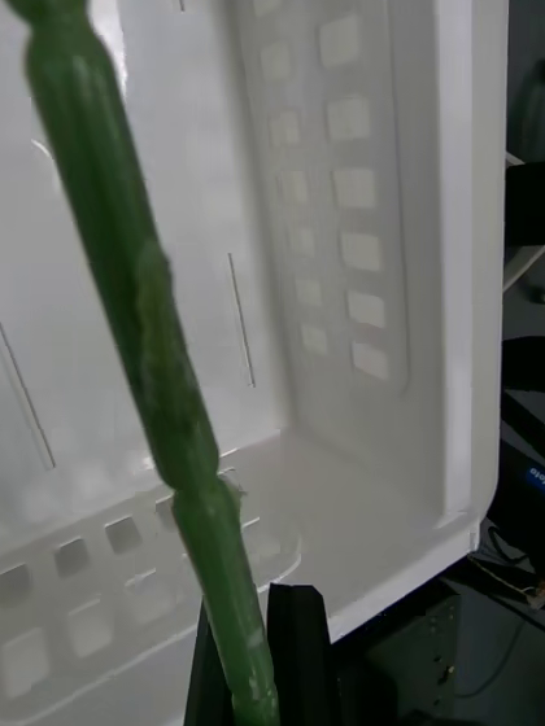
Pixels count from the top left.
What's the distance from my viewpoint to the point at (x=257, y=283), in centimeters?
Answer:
25.7
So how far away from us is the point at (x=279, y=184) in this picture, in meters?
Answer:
0.230
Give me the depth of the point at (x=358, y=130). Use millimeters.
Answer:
182
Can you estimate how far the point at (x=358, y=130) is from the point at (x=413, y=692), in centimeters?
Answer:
188.6
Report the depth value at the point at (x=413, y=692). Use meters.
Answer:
1.639
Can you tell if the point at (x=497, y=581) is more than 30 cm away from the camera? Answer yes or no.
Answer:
yes
